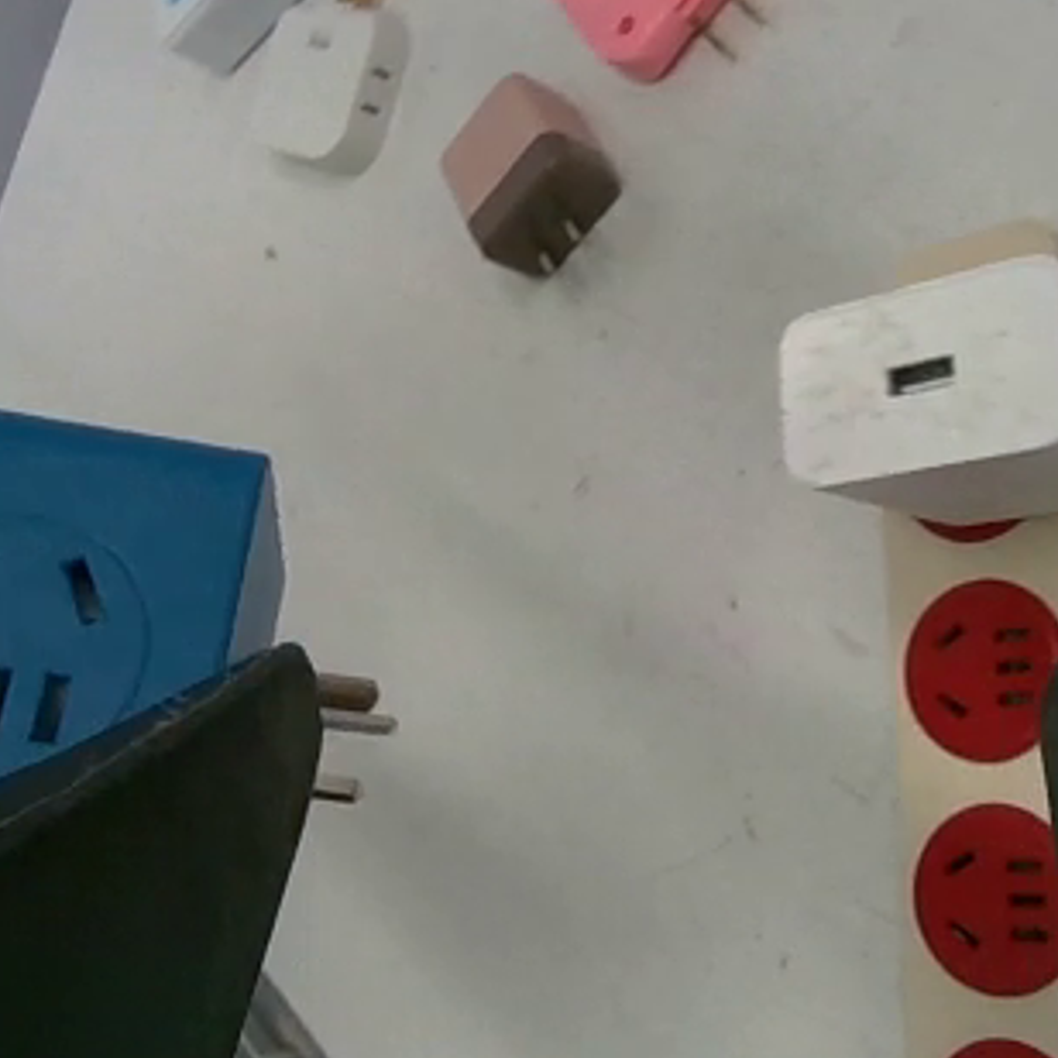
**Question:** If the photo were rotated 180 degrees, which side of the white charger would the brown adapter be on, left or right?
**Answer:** right

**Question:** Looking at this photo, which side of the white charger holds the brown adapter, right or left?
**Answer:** left

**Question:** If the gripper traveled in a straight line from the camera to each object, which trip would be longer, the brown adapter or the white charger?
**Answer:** the brown adapter

